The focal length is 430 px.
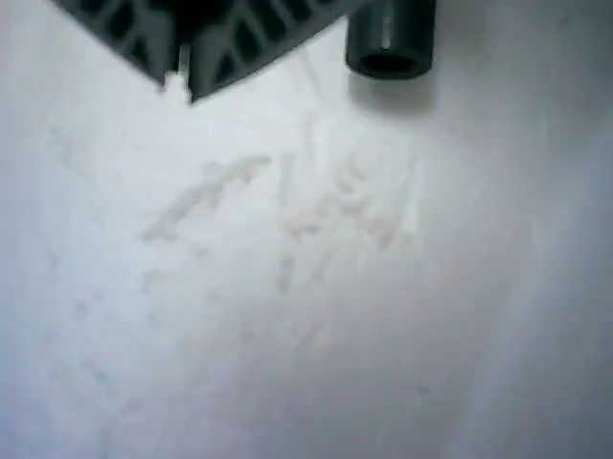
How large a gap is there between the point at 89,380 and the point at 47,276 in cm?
4.7

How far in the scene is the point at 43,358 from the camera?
0.596ft

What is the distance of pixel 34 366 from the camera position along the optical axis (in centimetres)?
18.1

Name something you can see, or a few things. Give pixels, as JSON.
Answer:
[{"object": "dark sleeve", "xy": [389, 38]}]

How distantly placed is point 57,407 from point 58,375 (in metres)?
0.01

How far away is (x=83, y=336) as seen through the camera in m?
0.18

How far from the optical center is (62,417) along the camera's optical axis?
184 mm

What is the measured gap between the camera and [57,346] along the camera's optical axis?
182 millimetres

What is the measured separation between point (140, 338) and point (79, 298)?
0.098ft

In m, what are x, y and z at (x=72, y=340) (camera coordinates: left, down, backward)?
(0.103, 0.047, -0.183)

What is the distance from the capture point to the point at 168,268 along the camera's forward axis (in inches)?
7.34

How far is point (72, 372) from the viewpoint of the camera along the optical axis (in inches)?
7.22

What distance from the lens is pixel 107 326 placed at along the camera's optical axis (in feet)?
0.60

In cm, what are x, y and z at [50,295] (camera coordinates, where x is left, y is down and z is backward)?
(11.1, 2.7, -18.1)
